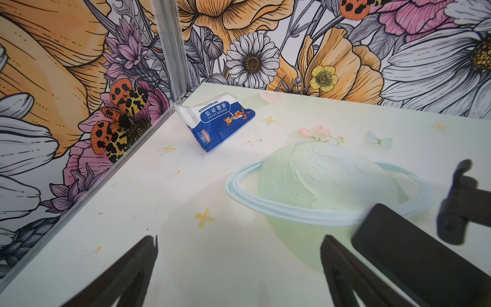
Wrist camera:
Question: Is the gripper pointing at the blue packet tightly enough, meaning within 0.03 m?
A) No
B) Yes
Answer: A) No

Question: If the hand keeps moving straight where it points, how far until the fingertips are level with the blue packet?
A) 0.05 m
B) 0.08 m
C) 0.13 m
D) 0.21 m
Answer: D) 0.21 m

